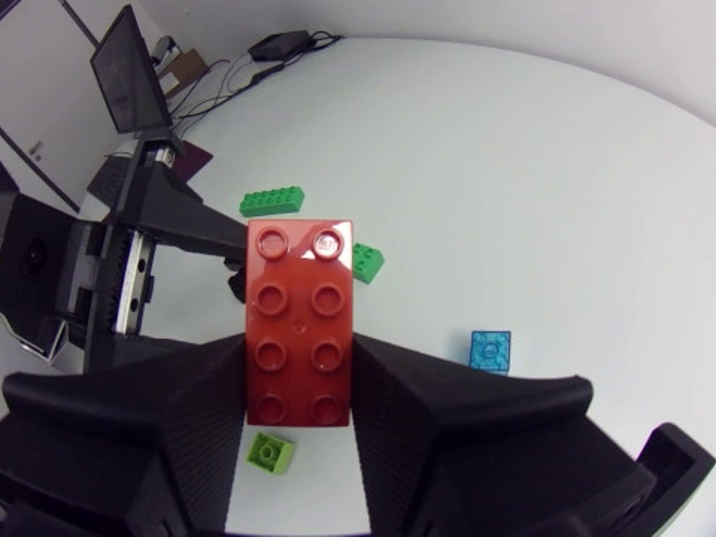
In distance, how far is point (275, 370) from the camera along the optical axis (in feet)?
0.297

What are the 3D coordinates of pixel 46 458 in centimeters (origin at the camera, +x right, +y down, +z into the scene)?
(-3.9, 2.7, 2.5)

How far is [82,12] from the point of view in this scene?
1273mm

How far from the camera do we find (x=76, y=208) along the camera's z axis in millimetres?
2014

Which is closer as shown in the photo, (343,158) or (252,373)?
(252,373)

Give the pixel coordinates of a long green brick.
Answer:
[273, 197]

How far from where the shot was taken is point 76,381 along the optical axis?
3.7cm

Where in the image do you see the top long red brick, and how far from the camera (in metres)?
[299, 319], 0.095 metres

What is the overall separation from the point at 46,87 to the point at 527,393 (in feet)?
9.565

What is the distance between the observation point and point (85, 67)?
1.553m

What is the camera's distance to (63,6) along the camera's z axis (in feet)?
3.754

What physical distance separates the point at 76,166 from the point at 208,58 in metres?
1.384

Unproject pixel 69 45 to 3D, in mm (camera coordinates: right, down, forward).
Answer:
(-2001, -1621, 1359)

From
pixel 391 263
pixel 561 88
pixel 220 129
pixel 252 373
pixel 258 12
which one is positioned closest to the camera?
pixel 252 373

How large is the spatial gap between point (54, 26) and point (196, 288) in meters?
2.664

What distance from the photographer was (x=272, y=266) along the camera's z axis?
95mm

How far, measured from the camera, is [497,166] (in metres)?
0.376

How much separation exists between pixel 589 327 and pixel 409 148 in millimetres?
324

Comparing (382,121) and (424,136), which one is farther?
(382,121)
